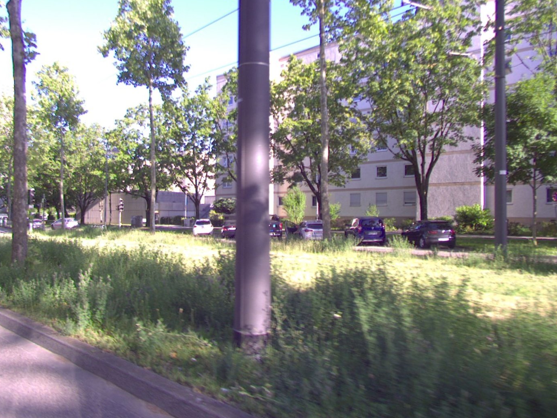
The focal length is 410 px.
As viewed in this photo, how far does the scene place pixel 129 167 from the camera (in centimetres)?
4622

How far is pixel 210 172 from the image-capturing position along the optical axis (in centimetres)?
4212

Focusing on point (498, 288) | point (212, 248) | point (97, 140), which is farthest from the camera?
point (97, 140)

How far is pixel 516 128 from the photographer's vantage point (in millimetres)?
20299

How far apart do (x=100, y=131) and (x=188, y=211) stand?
61.9 ft

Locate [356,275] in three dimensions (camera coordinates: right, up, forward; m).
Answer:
(1.79, -1.50, 9.54)

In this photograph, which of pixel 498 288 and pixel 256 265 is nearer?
pixel 498 288

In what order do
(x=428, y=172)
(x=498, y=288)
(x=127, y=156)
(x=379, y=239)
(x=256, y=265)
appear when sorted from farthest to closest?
(x=127, y=156) > (x=428, y=172) > (x=379, y=239) > (x=256, y=265) > (x=498, y=288)

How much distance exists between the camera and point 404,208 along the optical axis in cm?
4109

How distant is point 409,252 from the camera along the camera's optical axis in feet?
69.8

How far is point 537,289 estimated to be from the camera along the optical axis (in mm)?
7802

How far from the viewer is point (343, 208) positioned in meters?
44.8

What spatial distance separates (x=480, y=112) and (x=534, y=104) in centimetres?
572

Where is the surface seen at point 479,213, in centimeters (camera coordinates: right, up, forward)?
(1529, -33, 3220)

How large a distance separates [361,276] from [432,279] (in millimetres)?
1493

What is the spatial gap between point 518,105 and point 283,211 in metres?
31.7

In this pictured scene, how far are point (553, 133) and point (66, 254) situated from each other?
2068 cm

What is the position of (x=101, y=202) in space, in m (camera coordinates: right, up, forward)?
(-32.70, 1.06, 72.62)

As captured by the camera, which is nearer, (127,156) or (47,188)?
(127,156)

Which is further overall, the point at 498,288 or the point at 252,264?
the point at 252,264

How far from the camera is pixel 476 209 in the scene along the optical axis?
32182mm

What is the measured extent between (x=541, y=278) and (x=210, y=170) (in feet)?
116

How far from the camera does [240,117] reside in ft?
12.1
